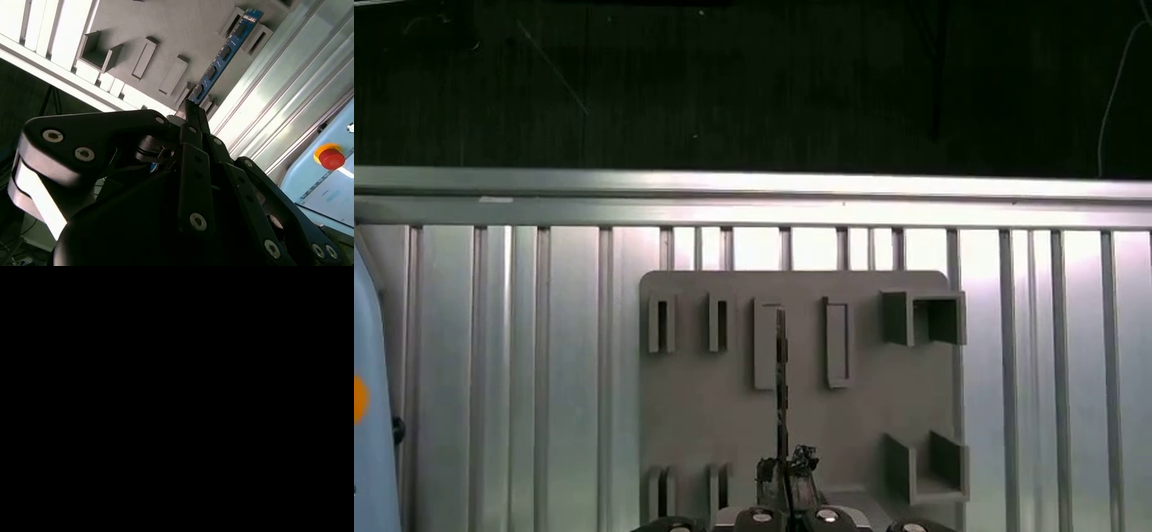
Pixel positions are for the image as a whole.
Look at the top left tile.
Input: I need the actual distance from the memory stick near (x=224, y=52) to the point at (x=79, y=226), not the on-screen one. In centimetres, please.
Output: ~15.0 cm
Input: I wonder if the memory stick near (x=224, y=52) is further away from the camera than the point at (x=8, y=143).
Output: nope
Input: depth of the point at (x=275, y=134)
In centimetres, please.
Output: ~34.5 cm
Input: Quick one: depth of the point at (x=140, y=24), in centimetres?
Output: ~28.0 cm
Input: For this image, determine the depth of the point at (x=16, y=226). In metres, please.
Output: ~1.811 m
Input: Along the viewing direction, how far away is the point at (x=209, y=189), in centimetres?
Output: ~8.1 cm
